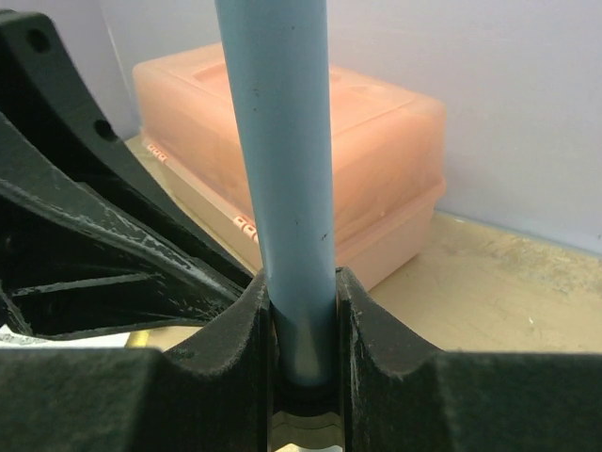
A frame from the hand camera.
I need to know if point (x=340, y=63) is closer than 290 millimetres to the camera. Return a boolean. false
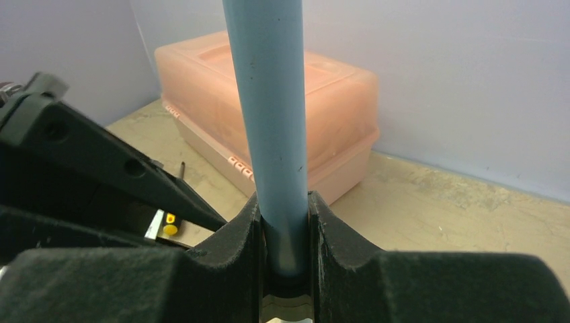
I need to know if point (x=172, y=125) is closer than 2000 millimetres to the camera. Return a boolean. true
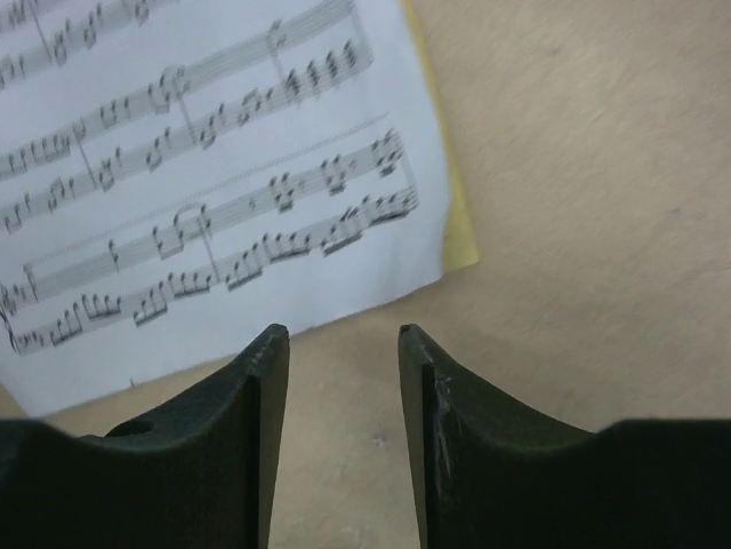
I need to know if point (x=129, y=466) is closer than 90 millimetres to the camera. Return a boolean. true
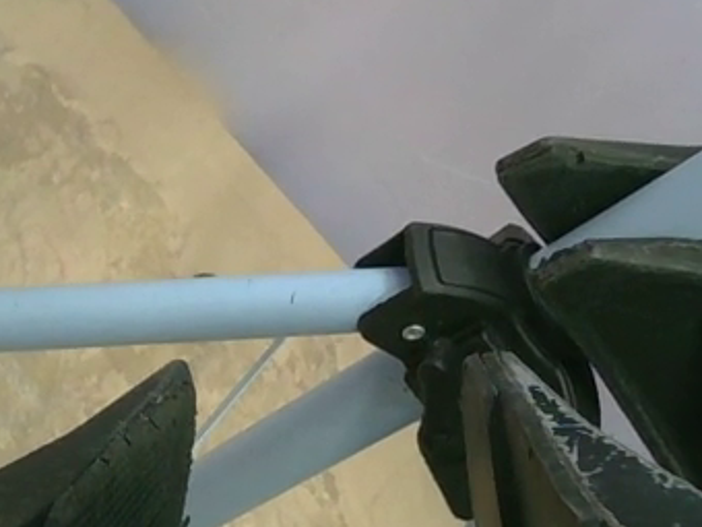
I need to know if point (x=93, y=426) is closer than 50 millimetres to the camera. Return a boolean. false
